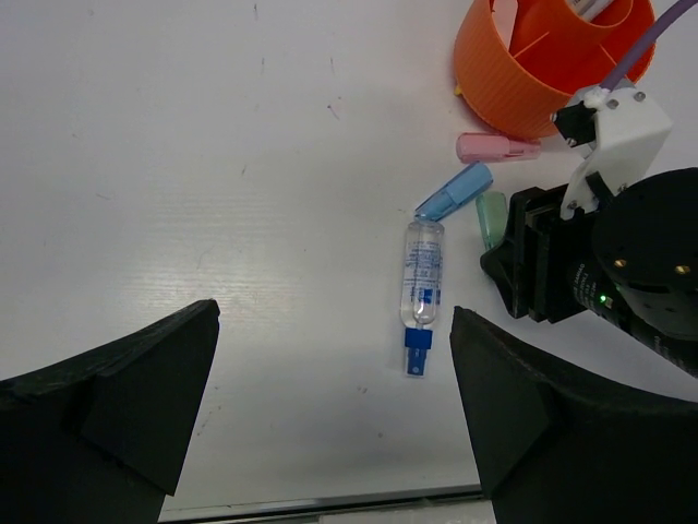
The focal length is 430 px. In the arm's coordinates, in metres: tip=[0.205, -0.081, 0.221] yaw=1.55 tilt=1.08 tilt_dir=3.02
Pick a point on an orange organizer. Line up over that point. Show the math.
Orange organizer: at (561, 54)
Going straight down, the gripper lands at: (295, 332)
Error right in the image ≈ 0.200 m
Error up in the image ≈ 0.221 m
Image right, in the arm's axes = (cos(yaw), sin(yaw)) = (cos(1.55), sin(1.55)) = (0.021, 1.000)
Image up, in the arm's axes = (-sin(yaw), cos(yaw)) = (-1.000, 0.021)
Move = error right × image right + error up × image up = 0.200 × (0.021, 1.000) + 0.221 × (-1.000, 0.021) = (-0.217, 0.205) m
Goal = tip + move = (0.205, -0.081) + (-0.217, 0.205) = (-0.012, 0.124) m
Length of the move = √((-0.217)² + 0.205²) = 0.299 m
Lined up before moving (within 0.02 m)? 0.299 ≥ 0.02, so no
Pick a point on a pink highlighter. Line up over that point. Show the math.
Pink highlighter: at (473, 146)
Going straight down, the gripper lands at: (295, 332)
Error right in the image ≈ 0.158 m
Error up in the image ≈ 0.172 m
Image right, in the arm's axes = (cos(yaw), sin(yaw)) = (cos(1.55), sin(1.55)) = (0.021, 1.000)
Image up, in the arm's axes = (-sin(yaw), cos(yaw)) = (-1.000, 0.021)
Move = error right × image right + error up × image up = 0.158 × (0.021, 1.000) + 0.172 × (-1.000, 0.021) = (-0.169, 0.162) m
Goal = tip + move = (0.205, -0.081) + (-0.169, 0.162) = (0.036, 0.081) m
Length of the move = √((-0.169)² + 0.162²) = 0.234 m
Lined up before moving (within 0.02 m)? 0.234 ≥ 0.02, so no
